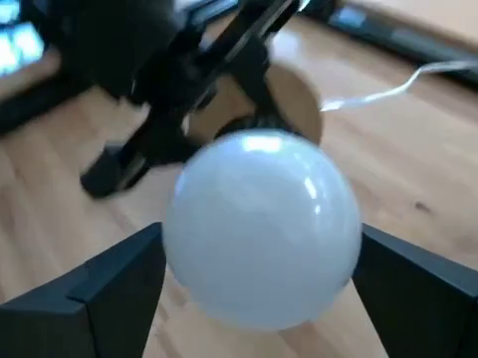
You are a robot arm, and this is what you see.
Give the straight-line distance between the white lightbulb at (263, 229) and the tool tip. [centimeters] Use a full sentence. The gap from the gripper tips to the white lightbulb at (263, 229) is around 2.5 cm.
